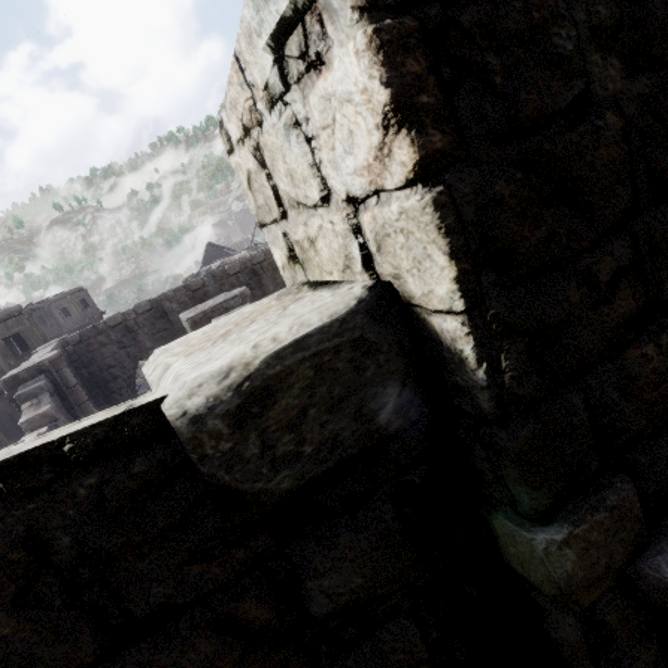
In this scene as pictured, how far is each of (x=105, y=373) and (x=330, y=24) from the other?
20.7 meters

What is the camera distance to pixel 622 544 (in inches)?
55.7

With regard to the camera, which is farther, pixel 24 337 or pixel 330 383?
pixel 24 337

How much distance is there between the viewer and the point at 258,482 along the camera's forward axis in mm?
1278

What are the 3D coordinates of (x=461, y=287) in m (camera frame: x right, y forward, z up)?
(0.31, 1.14, 0.11)

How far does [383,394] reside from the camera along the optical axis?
1391 millimetres

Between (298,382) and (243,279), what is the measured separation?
20.4 m

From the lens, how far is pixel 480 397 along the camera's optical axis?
4.14ft

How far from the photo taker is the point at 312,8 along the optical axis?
1.08m

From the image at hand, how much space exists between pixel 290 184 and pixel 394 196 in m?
0.62

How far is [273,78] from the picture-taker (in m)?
1.40

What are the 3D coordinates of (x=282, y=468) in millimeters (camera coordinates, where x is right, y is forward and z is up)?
(-138, 1300, -366)

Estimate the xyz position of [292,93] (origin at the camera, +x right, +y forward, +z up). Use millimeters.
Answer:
(-113, 1341, 675)

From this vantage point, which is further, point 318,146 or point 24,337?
point 24,337

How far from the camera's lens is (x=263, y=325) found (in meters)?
1.44

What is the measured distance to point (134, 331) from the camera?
1974cm

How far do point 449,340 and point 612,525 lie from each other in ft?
2.49

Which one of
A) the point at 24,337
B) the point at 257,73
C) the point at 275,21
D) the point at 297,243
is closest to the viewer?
the point at 275,21

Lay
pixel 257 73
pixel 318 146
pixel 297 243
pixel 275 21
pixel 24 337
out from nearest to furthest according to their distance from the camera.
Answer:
pixel 275 21, pixel 318 146, pixel 257 73, pixel 297 243, pixel 24 337

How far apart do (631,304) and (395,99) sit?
900 millimetres

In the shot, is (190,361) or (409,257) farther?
(190,361)

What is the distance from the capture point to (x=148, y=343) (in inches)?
786

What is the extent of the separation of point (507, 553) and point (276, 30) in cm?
167
